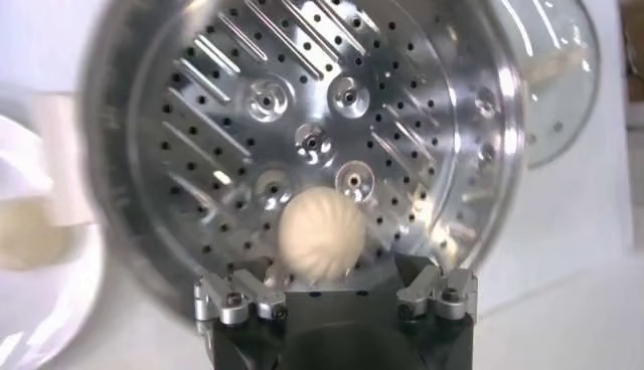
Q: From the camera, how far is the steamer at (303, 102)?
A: 28.6cm
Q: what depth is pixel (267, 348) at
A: 12.9cm
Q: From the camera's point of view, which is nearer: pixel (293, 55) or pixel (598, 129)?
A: pixel (293, 55)
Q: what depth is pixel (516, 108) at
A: 26.4cm
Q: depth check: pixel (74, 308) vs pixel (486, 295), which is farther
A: pixel (486, 295)
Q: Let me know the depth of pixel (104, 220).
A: 19.4cm
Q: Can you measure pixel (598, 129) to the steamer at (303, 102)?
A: 57.0cm
